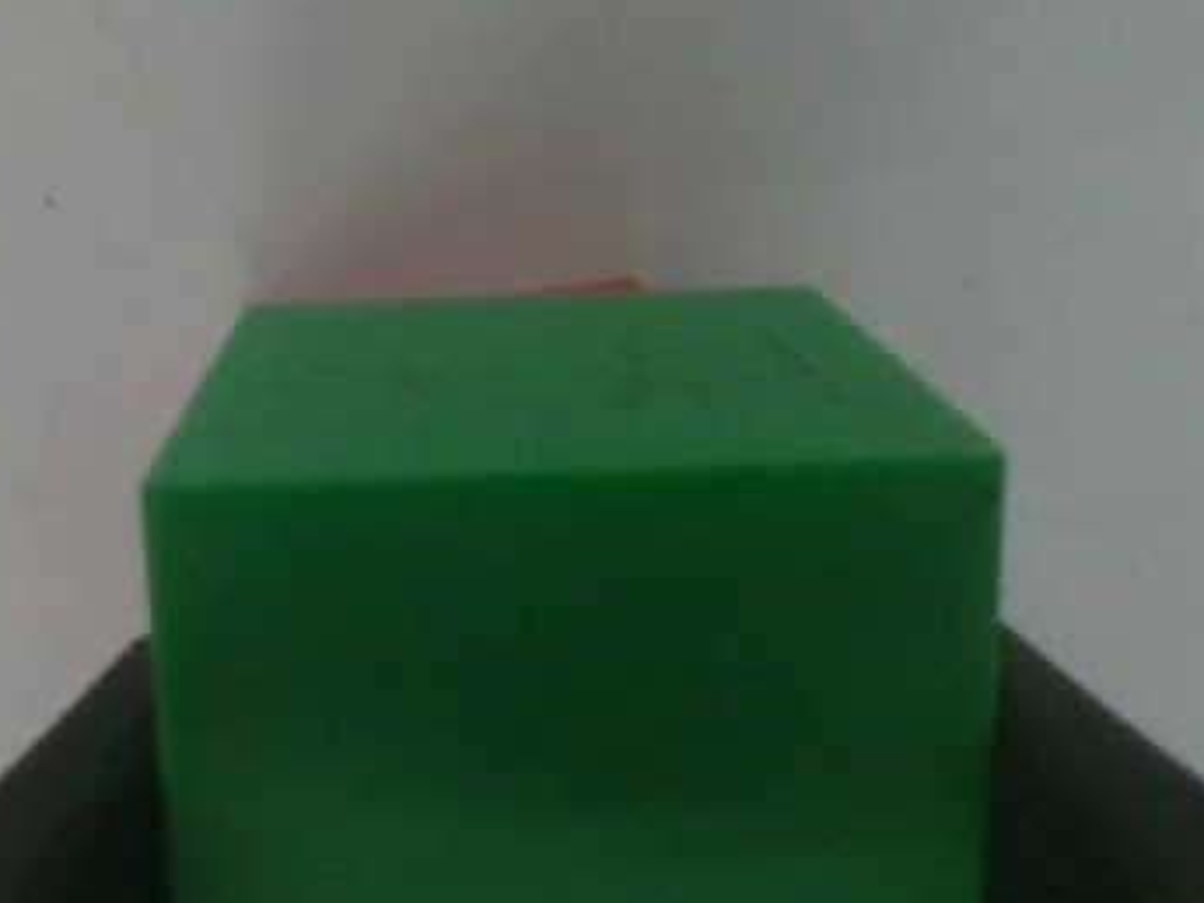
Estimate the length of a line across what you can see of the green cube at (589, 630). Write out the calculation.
True span ≈ 5.5 cm
Edge pixels: (155, 630), (995, 630)
Span in the image = 995 − 155 = 840 px
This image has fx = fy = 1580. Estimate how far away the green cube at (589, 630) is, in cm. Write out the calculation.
Distance from the camera = focal length × true span ÷ span in the image = 1580 × 5.5 ÷ 840 = 10.3 cm
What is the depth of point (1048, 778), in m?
0.092
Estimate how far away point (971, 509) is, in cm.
10.8
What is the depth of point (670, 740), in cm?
10.1
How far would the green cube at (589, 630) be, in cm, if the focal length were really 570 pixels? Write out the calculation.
Distance from the camera = focal length × true span ÷ span in the image = 570 × 5.5 ÷ 840 = 3.7 cm
